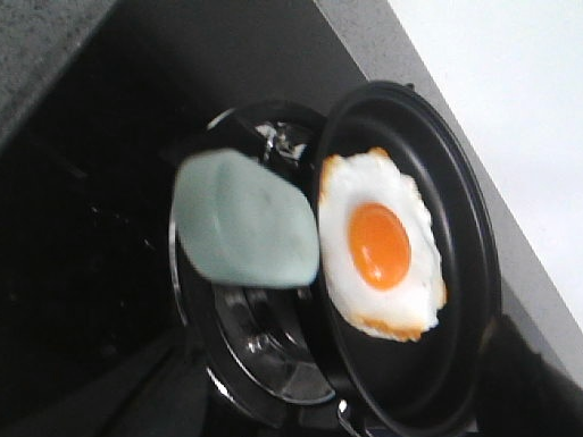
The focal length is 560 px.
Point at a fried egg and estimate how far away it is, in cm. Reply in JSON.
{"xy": [381, 255], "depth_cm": 25.3}
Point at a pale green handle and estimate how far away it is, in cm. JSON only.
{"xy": [244, 221], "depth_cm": 13.1}
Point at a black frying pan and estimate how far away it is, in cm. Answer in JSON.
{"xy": [416, 385], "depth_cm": 28.0}
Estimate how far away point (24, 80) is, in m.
0.210
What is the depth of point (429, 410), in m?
0.268
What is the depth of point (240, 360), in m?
0.258
